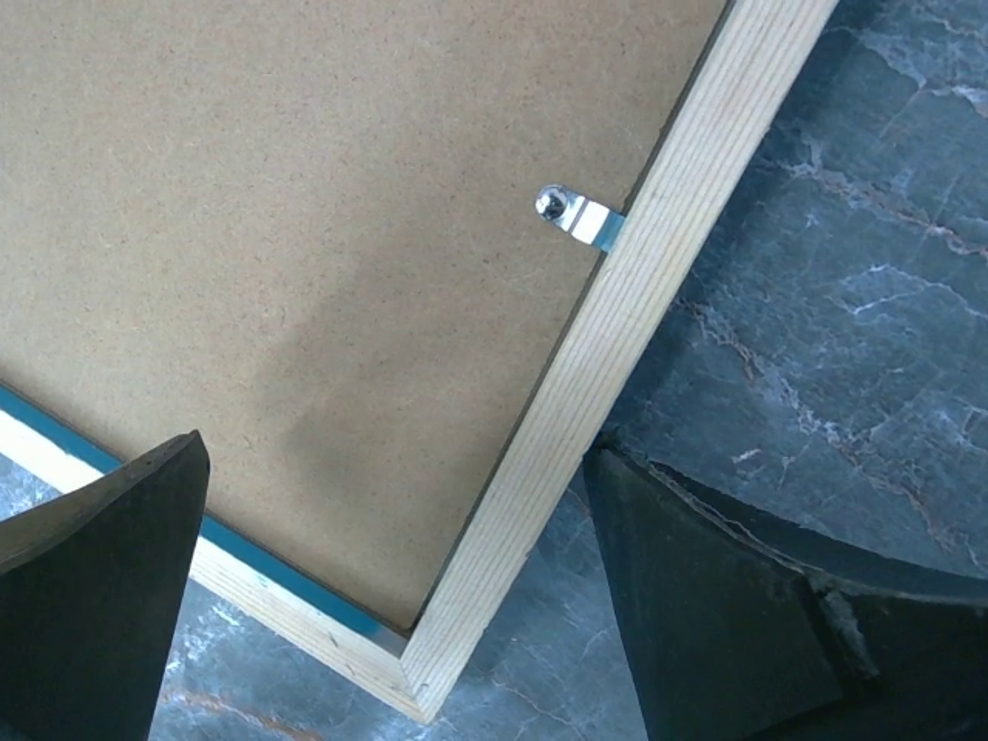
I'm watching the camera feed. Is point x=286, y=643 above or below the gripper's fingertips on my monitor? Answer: below
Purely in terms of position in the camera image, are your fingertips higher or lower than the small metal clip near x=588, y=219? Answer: lower
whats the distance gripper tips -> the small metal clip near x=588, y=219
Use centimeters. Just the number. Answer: 6.4
